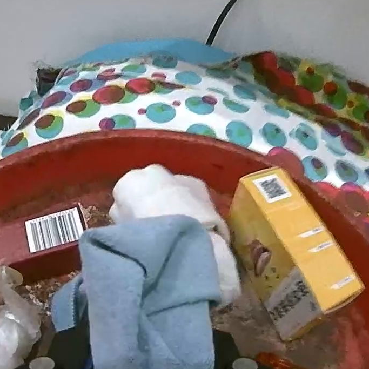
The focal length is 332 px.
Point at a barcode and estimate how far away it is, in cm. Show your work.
Location: (32, 245)
Edges: (27, 238), (85, 221)
Apparent size = sqrt((85 - 27)^2 + (238 - 221)^2) = 60 px
Physical size: about 3.5 cm
Depth = focal length * physical size / apparent size = 332 * 3.5 / 60 = 19.4 cm
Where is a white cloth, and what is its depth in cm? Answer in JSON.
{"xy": [172, 197], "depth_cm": 17.5}
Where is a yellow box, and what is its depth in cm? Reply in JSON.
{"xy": [294, 258], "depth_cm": 14.6}
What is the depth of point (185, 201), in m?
0.174
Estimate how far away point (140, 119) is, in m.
0.256
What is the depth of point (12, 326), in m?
0.151
